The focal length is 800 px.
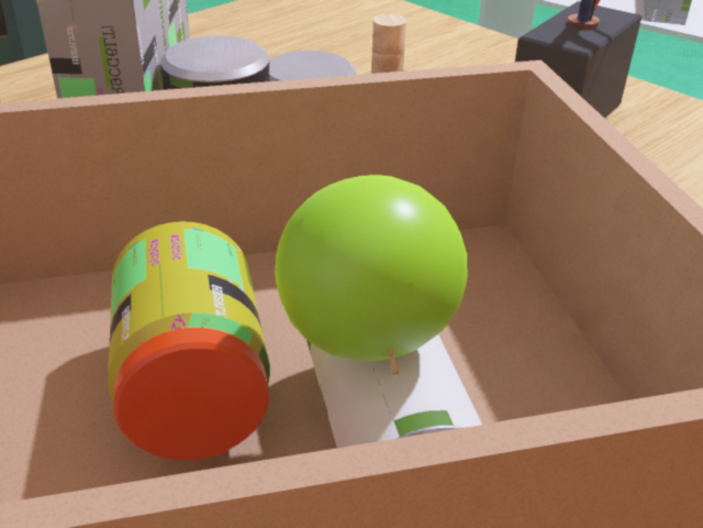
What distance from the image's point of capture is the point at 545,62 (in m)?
0.649

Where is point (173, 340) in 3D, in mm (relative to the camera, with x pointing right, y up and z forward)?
(-78, -34, 352)

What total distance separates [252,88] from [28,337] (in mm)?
198

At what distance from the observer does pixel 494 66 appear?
0.513 m

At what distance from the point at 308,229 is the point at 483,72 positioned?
0.760 ft

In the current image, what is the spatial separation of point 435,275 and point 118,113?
0.783 ft

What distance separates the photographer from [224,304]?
379 mm

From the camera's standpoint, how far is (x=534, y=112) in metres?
0.513

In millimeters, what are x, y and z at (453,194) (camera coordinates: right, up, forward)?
(70, 48, 553)

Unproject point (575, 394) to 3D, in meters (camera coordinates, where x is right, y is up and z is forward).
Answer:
(0.123, -0.071, 0.444)

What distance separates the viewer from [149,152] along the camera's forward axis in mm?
481

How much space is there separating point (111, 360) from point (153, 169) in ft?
0.519

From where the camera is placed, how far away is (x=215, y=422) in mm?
375

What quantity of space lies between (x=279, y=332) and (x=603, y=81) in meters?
0.378

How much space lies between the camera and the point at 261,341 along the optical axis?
15.13 inches

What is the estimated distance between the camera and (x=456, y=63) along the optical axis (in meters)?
0.824

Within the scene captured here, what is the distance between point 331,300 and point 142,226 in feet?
0.763

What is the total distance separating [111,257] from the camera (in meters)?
0.518
